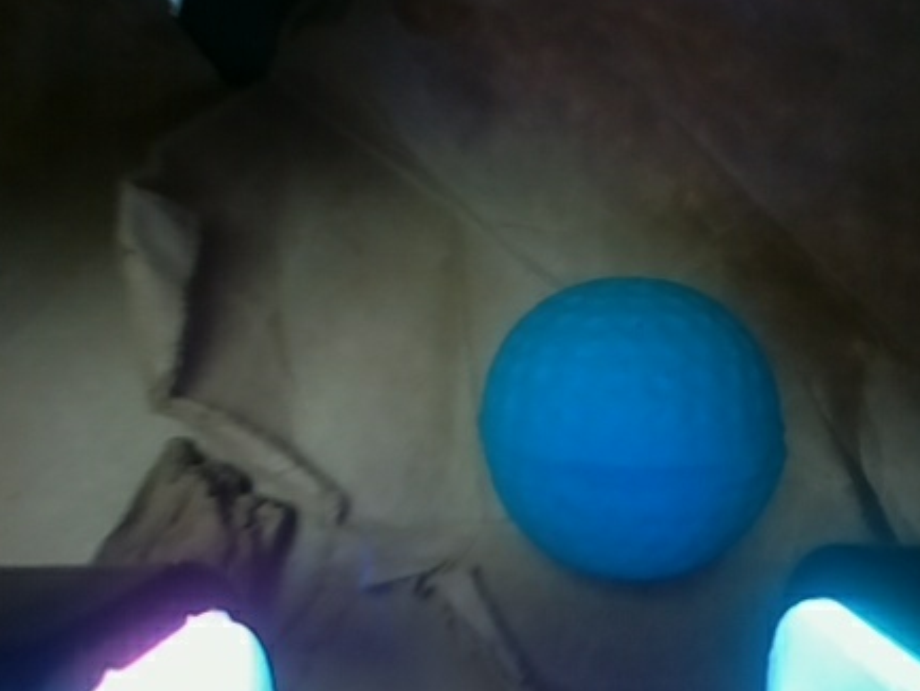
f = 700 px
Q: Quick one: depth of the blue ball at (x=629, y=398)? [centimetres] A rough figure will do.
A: 9 centimetres
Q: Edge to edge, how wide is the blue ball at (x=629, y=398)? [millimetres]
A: 38 millimetres
